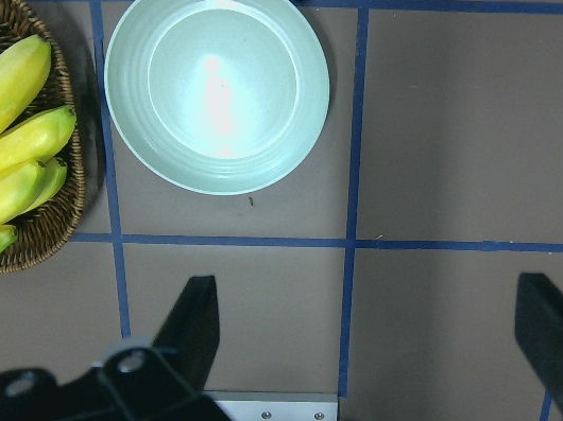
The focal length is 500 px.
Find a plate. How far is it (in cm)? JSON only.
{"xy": [217, 75], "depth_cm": 45.1}
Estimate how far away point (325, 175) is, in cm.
48.6
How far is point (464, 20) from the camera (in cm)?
44.5
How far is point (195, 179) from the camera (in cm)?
46.5
